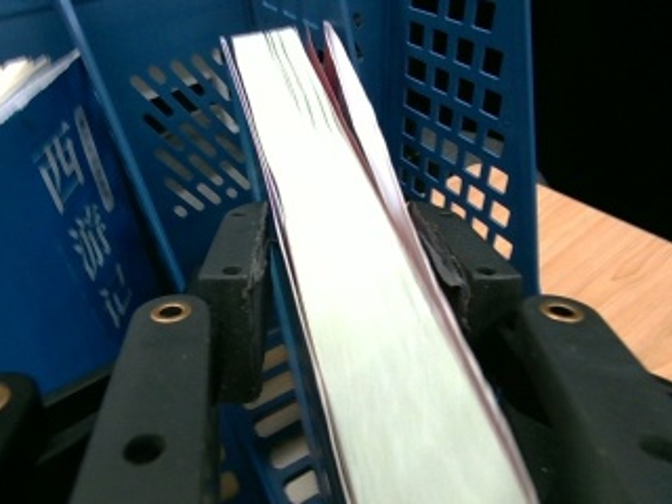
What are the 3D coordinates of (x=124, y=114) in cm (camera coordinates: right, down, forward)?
(-10.3, -6.7, 21.4)

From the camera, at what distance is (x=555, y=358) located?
6.6 centimetres

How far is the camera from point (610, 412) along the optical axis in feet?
0.183

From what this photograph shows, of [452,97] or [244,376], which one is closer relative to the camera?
[244,376]

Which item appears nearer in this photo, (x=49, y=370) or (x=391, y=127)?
(x=49, y=370)

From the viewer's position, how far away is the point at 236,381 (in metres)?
0.083

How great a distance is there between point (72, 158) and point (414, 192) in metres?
0.208

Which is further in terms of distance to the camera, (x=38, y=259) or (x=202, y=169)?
(x=202, y=169)

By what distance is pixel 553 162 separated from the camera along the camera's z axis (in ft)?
4.006

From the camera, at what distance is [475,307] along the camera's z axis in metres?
0.084

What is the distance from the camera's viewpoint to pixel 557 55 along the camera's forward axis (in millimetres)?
1104

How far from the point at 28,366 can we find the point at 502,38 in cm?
21.7

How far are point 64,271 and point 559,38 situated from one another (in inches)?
48.05

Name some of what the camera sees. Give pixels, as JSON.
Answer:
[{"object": "white-paged book", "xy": [355, 274]}]

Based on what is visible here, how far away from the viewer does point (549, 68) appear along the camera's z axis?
113.9 centimetres

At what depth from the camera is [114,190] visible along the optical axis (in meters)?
0.194

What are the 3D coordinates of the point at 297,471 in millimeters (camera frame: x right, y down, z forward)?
(-25, 137, 283)

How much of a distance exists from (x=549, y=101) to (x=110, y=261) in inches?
48.29
